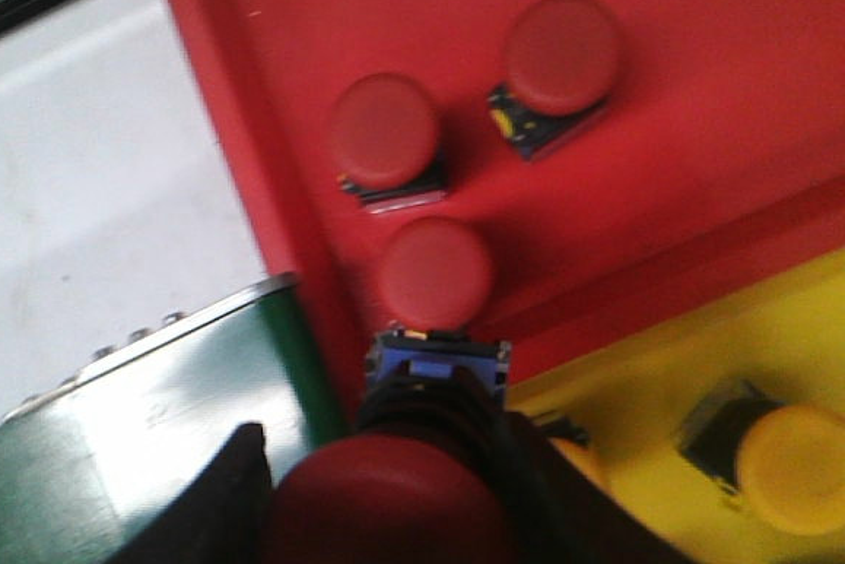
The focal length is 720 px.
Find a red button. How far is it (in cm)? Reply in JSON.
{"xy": [564, 43], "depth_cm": 23.1}
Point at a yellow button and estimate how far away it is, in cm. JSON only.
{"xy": [791, 455], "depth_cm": 21.8}
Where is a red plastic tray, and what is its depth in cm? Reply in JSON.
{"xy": [704, 186], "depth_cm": 29.6}
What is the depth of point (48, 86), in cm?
33.9
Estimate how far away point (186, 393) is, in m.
0.25
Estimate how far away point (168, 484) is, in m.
0.25
